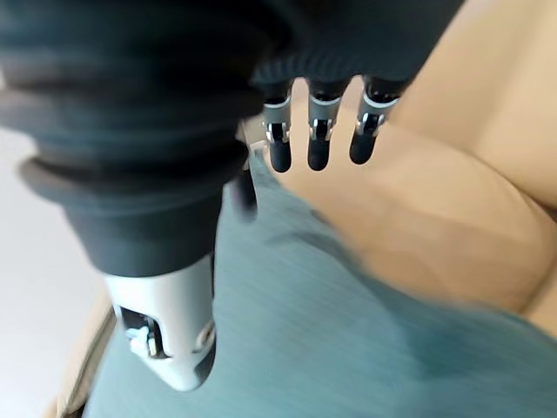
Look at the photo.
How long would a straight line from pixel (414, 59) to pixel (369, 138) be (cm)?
About 8.5 cm apart.
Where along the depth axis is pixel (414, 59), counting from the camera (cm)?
I'd say 8.5 cm.
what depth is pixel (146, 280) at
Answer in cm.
Looks like 7.0 cm.
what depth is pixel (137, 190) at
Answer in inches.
Approximately 2.0 in.
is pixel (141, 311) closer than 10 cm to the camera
yes
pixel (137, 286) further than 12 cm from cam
no
